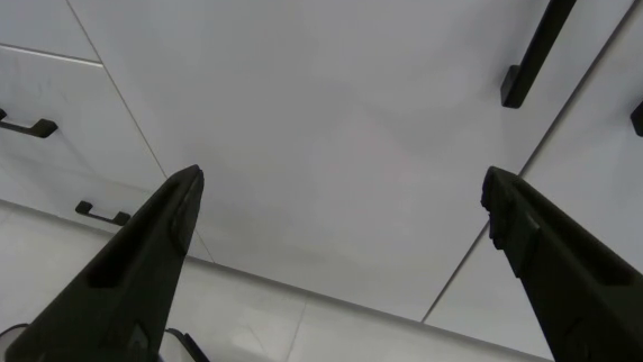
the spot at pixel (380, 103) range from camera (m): 0.293
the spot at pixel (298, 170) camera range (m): 0.392
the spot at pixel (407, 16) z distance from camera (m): 0.234
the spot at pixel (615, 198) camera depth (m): 0.300
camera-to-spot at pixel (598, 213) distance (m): 0.318
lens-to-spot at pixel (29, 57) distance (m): 0.384
